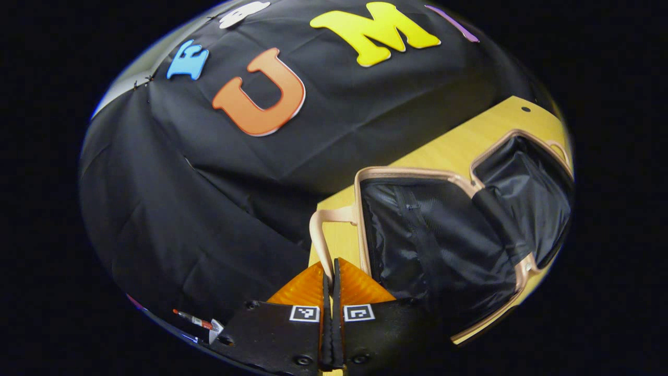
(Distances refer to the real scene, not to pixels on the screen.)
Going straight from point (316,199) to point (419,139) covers 43.7 cm.
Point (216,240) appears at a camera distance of 43.0 cm.
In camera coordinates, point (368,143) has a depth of 47.8 cm.
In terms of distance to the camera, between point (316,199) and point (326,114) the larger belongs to point (316,199).
